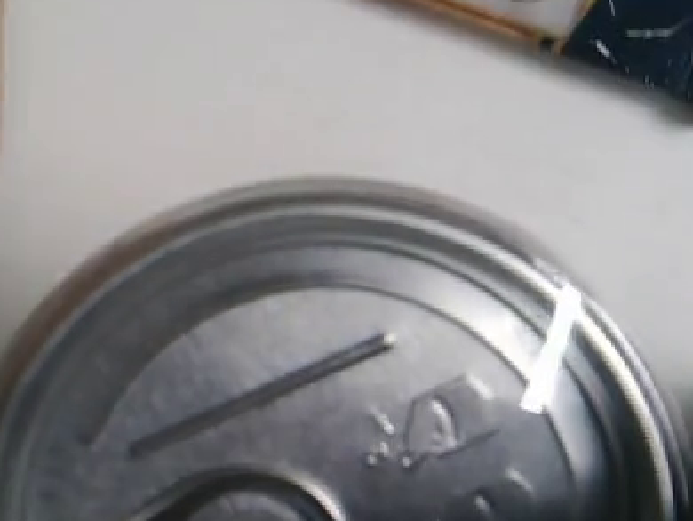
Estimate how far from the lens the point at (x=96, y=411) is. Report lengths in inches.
3 inches
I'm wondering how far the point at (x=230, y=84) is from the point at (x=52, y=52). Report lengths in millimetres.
66 millimetres
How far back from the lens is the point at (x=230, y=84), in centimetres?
32 centimetres
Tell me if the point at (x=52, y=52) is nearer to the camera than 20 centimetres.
nope
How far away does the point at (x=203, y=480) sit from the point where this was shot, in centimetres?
8 centimetres
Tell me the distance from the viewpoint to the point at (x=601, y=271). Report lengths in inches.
12 inches
